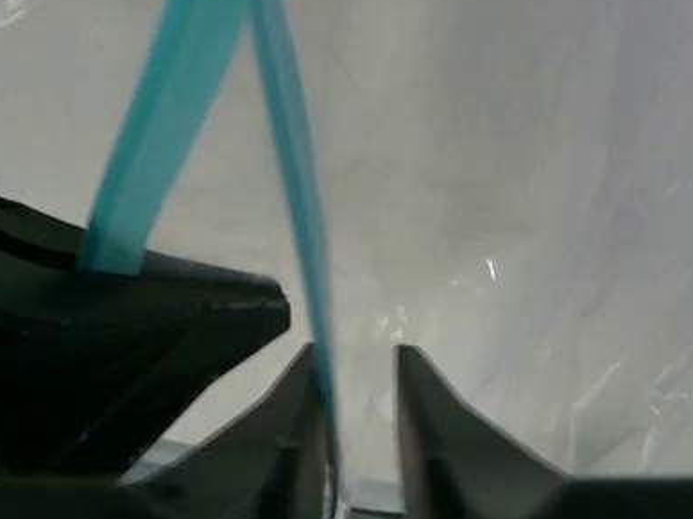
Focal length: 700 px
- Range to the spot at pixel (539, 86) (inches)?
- 11.5 inches
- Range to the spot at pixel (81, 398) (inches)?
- 6.1 inches
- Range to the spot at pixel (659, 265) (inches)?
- 11.7 inches
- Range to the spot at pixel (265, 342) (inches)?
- 7.7 inches
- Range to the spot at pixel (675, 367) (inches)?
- 12.1 inches
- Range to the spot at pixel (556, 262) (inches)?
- 12.2 inches
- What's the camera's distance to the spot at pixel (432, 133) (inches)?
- 12.3 inches
